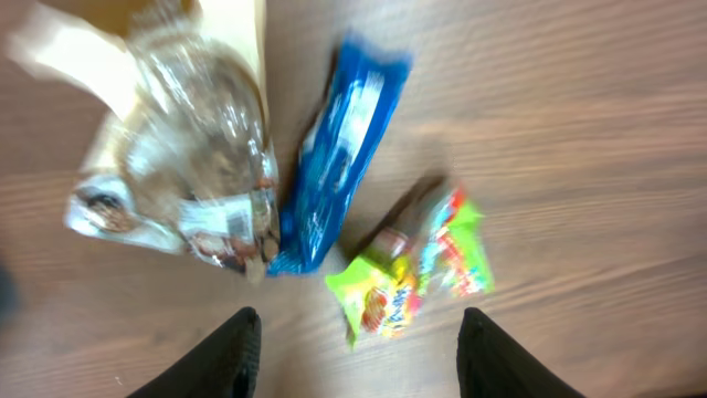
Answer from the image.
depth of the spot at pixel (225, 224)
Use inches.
10 in
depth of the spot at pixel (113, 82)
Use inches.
8 in
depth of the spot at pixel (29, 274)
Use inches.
12 in
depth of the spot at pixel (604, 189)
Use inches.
12 in
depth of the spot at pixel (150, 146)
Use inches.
9 in
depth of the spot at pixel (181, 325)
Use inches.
13 in
